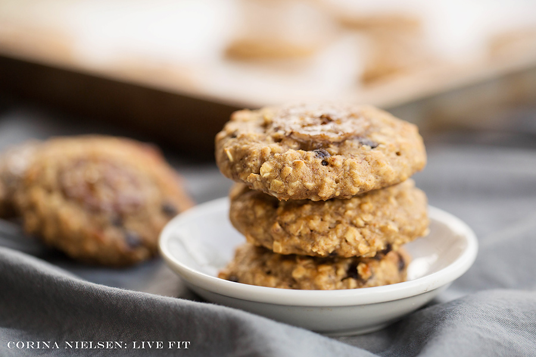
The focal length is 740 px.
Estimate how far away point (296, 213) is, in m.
0.244
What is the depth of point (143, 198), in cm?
33.4
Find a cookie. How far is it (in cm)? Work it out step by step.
Pixel: (319, 150)
Edge pixels: (215, 150), (424, 150)
Size in pixels = 424 - 215 = 209 px
Actual size ~ 6.8 cm
Depth = focal length * actual size / size in pixels = 740 * 6.8 / 209 = 24.1 cm
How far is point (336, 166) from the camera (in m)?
0.234
